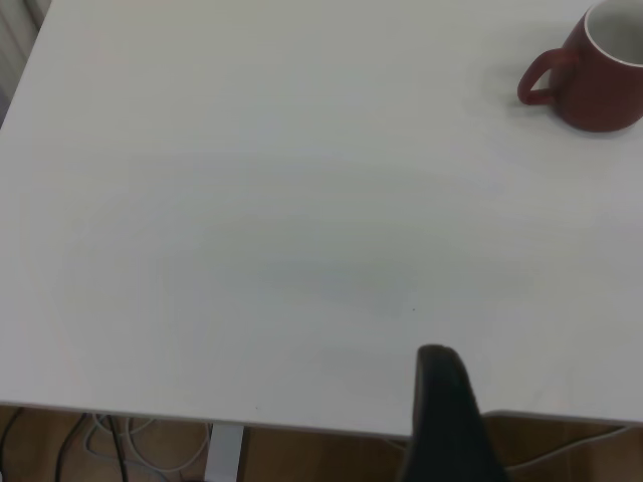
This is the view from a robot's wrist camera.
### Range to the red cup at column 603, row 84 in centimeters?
51.1

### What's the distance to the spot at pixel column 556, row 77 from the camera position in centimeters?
55.3

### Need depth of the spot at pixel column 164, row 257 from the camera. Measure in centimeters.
51.6

